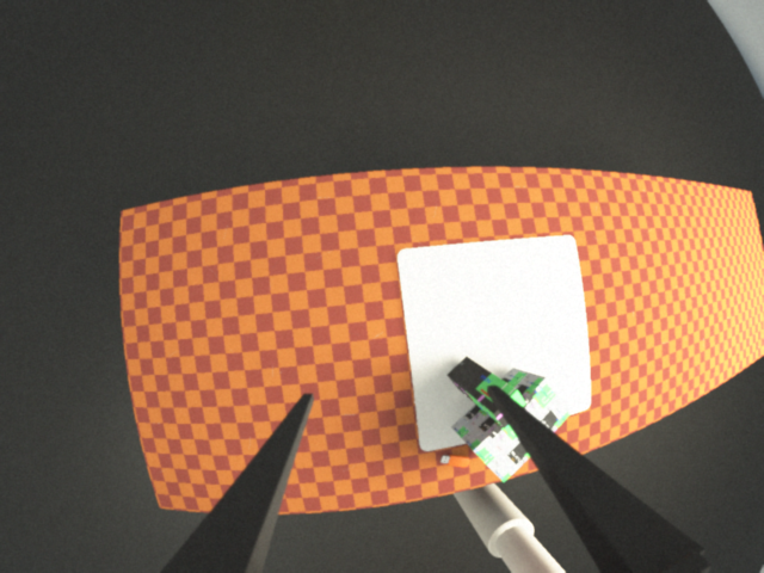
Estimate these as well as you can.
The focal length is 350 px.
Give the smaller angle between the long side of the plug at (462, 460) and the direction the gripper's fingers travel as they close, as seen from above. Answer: 16 deg
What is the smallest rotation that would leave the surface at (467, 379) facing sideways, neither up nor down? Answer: 21 deg
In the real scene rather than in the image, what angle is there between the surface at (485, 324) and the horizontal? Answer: 0 deg
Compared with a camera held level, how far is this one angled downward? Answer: 83 deg
